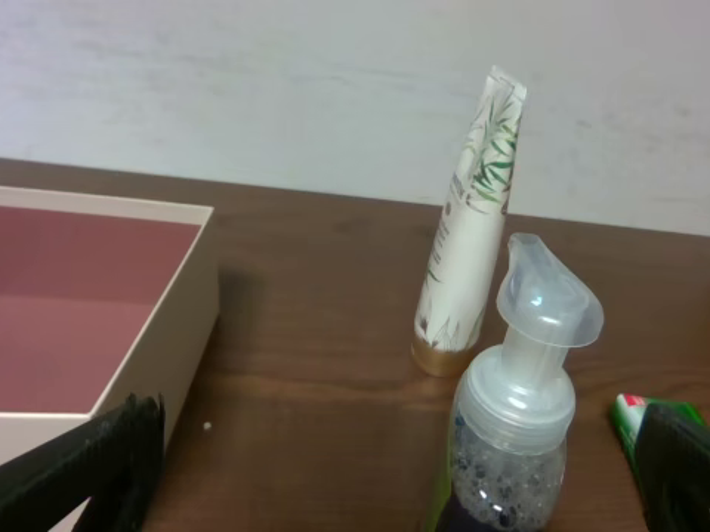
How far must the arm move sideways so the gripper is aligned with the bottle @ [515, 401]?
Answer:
Right by 0.040 m.
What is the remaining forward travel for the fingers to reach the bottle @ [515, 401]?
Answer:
About 0.060 m.
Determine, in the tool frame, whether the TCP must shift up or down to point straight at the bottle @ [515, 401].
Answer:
Down.
